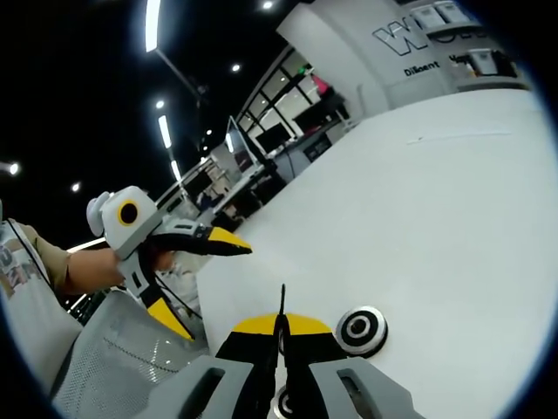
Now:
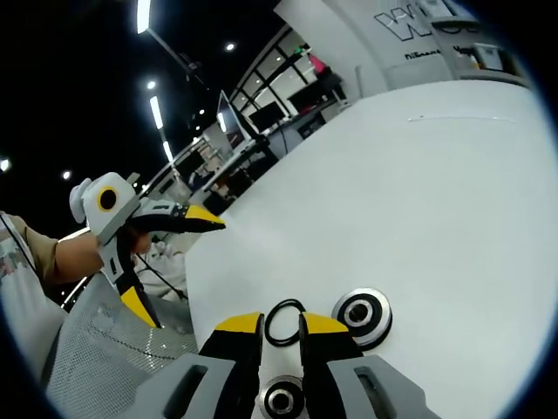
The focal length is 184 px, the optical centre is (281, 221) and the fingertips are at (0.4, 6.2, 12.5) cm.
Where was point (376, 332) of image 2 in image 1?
[371, 343]
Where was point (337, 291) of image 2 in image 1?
[341, 308]
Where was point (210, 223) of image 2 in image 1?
[235, 246]
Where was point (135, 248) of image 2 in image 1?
[156, 264]
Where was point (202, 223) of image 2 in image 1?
[227, 246]
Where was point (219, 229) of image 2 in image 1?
[245, 253]
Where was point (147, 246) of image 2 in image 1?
[169, 264]
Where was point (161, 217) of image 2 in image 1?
[183, 237]
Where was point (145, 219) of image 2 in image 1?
[166, 237]
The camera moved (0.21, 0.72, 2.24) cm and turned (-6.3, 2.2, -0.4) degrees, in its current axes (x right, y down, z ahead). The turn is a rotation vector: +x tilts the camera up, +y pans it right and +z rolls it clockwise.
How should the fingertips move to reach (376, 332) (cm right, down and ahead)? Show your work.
In image 1: (371, 343)
Lens distortion: too large to triangulate
Estimated depth ≈ 8.8 cm
Right of the camera ≈ 5.9 cm
Down from the camera ≈ 6.9 cm
From the fingertips = (right, down, depth) − fingertips = (5.9, 6.9, 8.8) − (0.4, 6.2, 12.5) = (5.5, 0.7, -3.7) cm
Between the fingers? no
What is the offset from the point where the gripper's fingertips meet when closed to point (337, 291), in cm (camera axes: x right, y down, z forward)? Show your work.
In image 1: (341, 308)
Lens distortion: too large to triangulate
Estimated depth ≈ 14.7 cm
Right of the camera ≈ 4.9 cm
Down from the camera ≈ 6.0 cm
From the fingertips = (right, down, depth) − fingertips = (4.9, 6.0, 14.7) − (0.4, 6.2, 12.5) = (4.5, -0.2, 2.2) cm
Between the fingers? no
